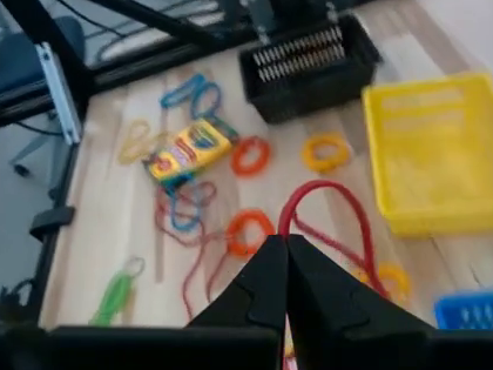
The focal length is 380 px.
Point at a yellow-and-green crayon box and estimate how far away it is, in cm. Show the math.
Location: (202, 143)
Endpoints: (155, 179), (227, 124)
Apparent size = sqrt((227 - 155)^2 + (179 - 124)^2) = 91 px
Real size ≈ 11.7 cm
Distance = focal length * real size / apparent size = 380 * 11.7 / 91 = 48.9 cm
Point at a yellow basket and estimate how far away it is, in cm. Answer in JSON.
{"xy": [454, 175], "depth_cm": 36.1}
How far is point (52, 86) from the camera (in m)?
0.576
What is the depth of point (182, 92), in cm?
58.0
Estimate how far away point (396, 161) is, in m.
0.389
